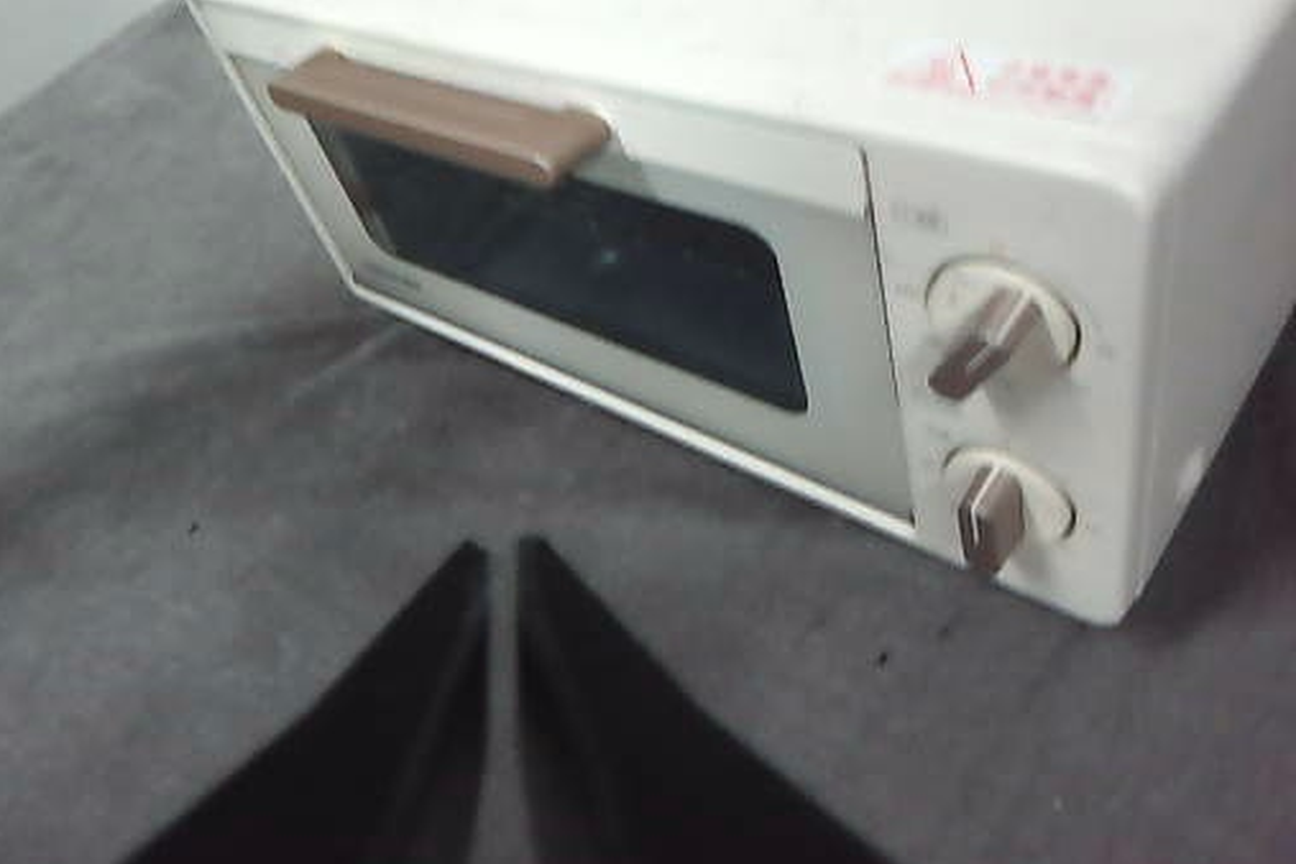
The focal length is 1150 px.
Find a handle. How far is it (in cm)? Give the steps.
Location: (481, 131)
Endpoints: (428, 155), (445, 85)
Size in the image = sqrt((445 - 428)^2 + (155 - 85)^2) = 72 px
Physical size: about 2.3 cm
Distance = focal length * physical size / size in the image = 1150 * 2.3 / 72 = 36.7 cm
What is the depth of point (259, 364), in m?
0.597
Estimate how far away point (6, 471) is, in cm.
59.6
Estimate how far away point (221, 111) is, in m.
0.803
